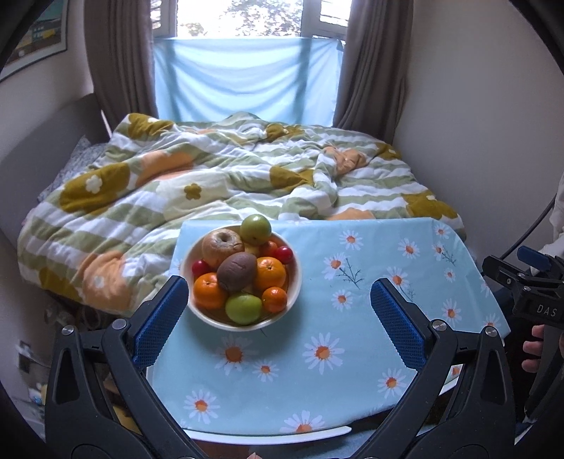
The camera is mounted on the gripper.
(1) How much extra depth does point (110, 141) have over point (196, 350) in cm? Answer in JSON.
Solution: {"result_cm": 50.3}
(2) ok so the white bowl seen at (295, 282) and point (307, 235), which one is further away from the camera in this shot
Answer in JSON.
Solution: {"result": "point (307, 235)"}
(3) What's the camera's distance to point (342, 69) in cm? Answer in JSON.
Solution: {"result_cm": 112.3}
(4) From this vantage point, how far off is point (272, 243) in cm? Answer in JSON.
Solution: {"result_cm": 37.2}
